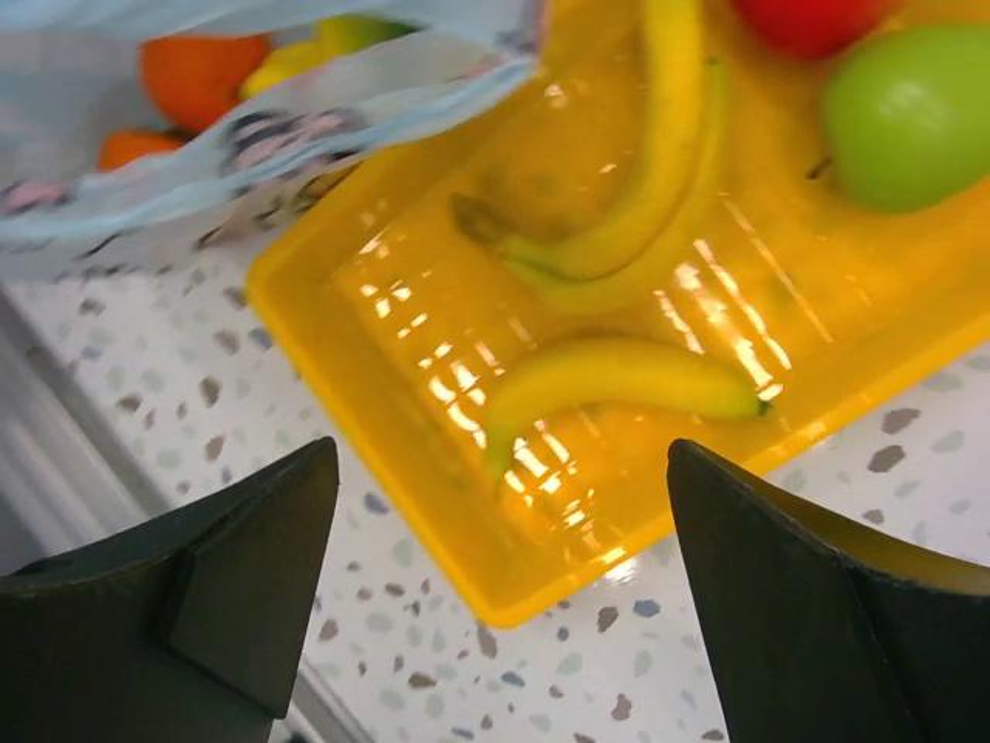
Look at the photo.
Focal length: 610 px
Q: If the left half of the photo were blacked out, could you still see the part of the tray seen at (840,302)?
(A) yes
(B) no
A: A
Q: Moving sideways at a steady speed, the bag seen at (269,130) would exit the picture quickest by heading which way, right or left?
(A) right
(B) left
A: B
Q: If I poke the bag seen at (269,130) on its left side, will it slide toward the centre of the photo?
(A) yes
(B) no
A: A
